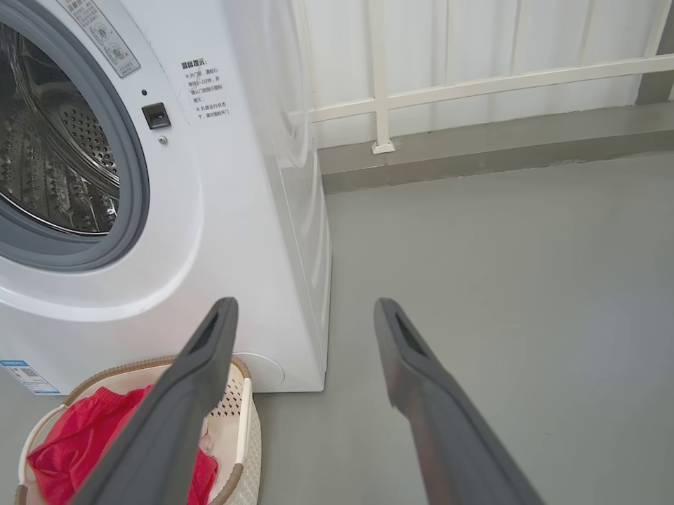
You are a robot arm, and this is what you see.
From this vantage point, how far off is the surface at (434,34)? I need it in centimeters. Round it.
116 centimeters
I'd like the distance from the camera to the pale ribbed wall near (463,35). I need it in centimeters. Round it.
117 centimeters
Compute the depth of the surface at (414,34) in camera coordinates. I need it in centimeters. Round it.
116 centimeters
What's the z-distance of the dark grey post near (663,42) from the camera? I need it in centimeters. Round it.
114 centimeters
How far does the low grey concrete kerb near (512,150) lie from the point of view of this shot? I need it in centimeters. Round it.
117 centimeters
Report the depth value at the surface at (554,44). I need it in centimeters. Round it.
117 centimeters
